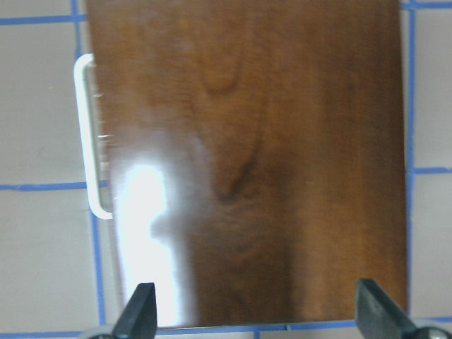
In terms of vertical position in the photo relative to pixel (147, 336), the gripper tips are further up.
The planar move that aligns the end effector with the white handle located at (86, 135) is 0.157 m to the left and 0.074 m up.
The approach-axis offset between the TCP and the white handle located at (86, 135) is 0.180 m.
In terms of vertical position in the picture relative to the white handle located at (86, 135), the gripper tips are further down.
